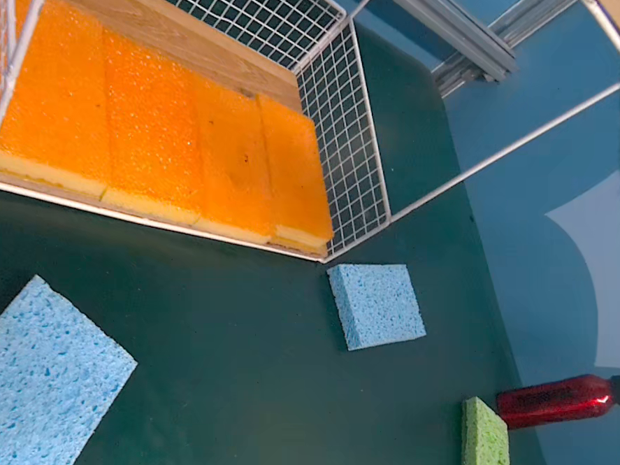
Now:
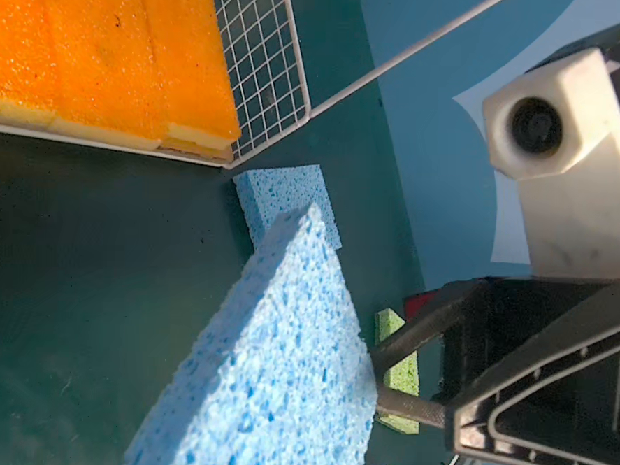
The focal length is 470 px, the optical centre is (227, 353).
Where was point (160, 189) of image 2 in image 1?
[266, 273]
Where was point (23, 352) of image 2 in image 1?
[158, 375]
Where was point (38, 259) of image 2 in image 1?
[175, 312]
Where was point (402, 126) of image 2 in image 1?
[495, 239]
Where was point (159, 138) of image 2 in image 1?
[269, 235]
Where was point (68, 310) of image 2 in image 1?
[191, 351]
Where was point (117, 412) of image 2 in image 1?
[219, 434]
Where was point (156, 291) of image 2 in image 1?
[257, 348]
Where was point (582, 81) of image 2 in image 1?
moved
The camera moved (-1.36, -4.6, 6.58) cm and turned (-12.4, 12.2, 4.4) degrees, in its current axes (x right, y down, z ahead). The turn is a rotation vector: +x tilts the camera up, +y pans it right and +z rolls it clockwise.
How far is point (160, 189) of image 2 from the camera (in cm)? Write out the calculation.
Match in image 1: (266, 273)
Lens distortion: small, but non-square pixels can throw off triangulation
Depth ≈ 31.0 cm
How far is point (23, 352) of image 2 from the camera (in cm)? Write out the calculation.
Match in image 1: (158, 375)
Lens distortion: small
With the camera's turn undone = (158, 375) rotated by (12.4, -12.2, -4.4) degrees = (47, 280)
Parallax in y = 280 − 352 = -72 px
Pixels from centre = 280 − 353 = -73 px
Depth = (focal length × move down − pixels from centre × move ahead) ÷ parallax = (470 × (-4.6) − (-73) × 6.58) ÷ (-72) = (-2162 − (-480.34)) ÷ (-72) = -1681.66 ÷ (-72) = 23.4 cm
